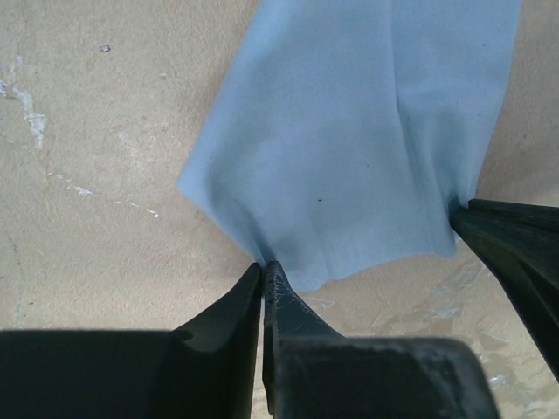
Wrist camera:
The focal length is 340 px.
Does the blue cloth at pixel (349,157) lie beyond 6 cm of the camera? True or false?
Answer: True
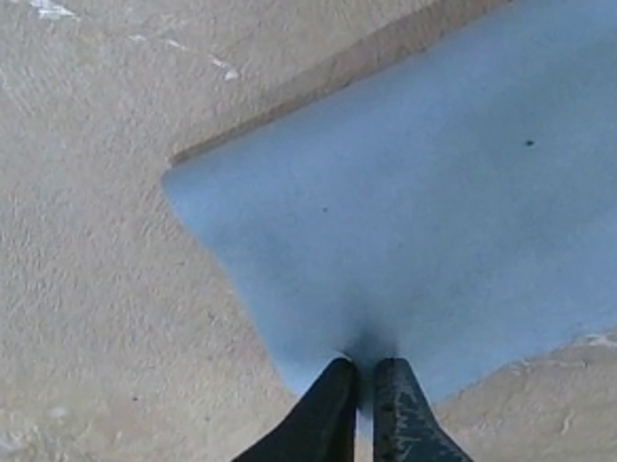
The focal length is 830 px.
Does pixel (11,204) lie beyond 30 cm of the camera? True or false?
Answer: False
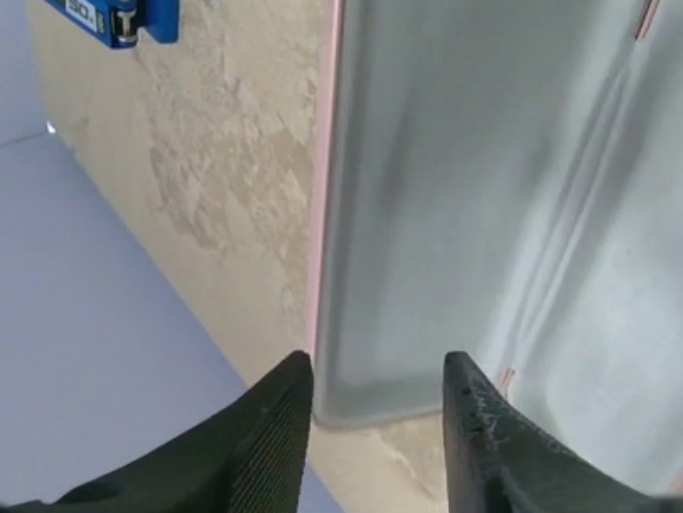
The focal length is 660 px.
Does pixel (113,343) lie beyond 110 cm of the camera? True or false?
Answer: False
